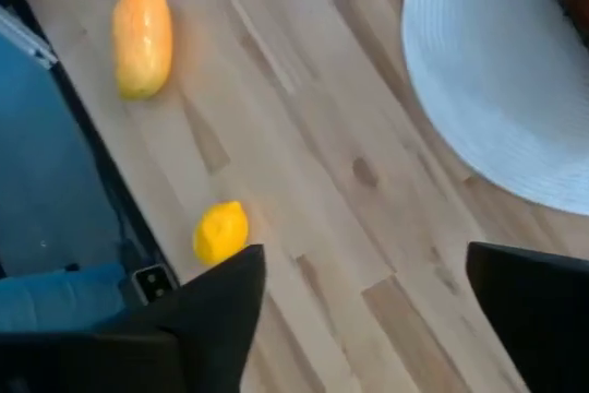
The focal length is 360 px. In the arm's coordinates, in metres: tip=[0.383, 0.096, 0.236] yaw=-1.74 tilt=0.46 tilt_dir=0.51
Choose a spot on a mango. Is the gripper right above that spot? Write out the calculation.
Mango: pixel (143, 44)
Spot straight below the gripper: (421, 216)
Error right in the image ≈ -0.275 m
Error up in the image ≈ 0.175 m
Image right, in the arm's axes = (cos(yaw), sin(yaw)) = (cos(-1.74), sin(-1.74)) = (-0.168, -0.986)
Image up, in the arm's axes = (-sin(yaw), cos(yaw)) = (0.986, -0.168)
Move = error right * image right + error up * image up = -0.275 * (-0.168, -0.986) + 0.175 * (0.986, -0.168) = (0.219, 0.242) m
Target = tip + move = (0.383, 0.096) + (0.219, 0.242) = (0.602, 0.338) m
Length of the move = sqrt(0.219^2 + 0.242^2) = 0.326 m
Lined up (within 0.02 m)? 0.326 >= 0.02, so no
